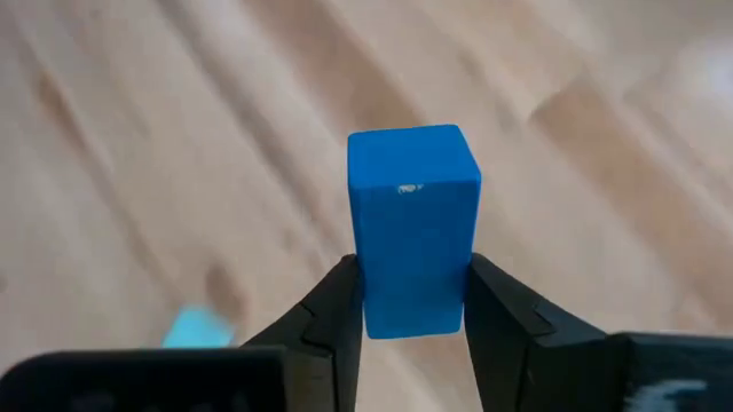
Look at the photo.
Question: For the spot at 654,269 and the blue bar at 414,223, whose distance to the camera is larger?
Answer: the spot at 654,269

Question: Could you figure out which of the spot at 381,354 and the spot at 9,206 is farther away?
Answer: the spot at 9,206

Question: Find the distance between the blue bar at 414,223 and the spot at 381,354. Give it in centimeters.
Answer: approximately 13.7 cm

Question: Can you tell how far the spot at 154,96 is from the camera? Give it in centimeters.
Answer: approximately 24.1 cm

